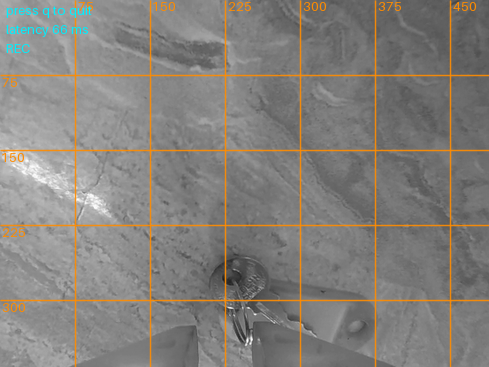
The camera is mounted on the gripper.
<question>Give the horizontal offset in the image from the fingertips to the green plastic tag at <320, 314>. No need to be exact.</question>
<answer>0.03 metres to the right</answer>
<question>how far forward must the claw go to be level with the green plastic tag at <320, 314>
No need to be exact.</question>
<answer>about 0.01 metres</answer>
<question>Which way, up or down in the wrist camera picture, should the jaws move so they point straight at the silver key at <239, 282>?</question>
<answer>up</answer>
